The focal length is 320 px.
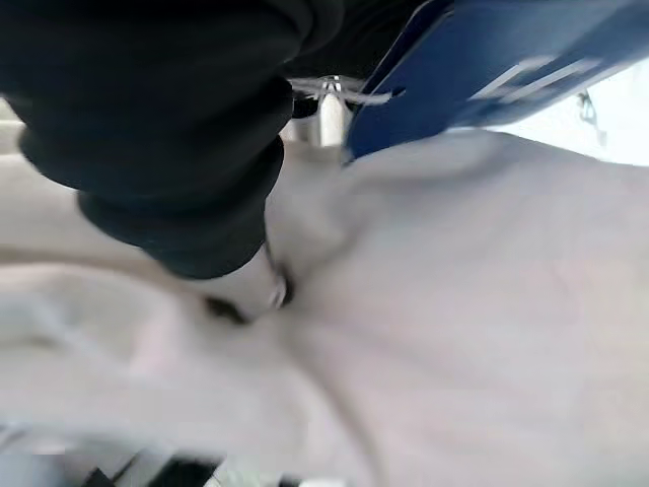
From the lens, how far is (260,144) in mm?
108

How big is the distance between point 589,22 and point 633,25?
3.7 cm

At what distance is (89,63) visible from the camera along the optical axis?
75 millimetres

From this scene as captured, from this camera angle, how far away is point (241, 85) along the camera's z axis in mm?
98

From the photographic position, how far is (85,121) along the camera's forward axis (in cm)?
8.5

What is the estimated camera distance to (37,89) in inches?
3.16

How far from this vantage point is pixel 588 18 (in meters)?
0.157

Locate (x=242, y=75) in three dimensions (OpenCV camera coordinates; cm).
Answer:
(-2.1, -5.4, 9.5)

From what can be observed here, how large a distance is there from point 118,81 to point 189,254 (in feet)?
0.196

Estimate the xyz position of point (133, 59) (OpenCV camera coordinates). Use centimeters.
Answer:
(-4.3, -4.7, 7.7)

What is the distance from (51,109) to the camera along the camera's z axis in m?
0.085

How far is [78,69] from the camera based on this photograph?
2.98 inches

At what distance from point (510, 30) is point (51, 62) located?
0.601 feet

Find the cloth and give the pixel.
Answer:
(477,303)
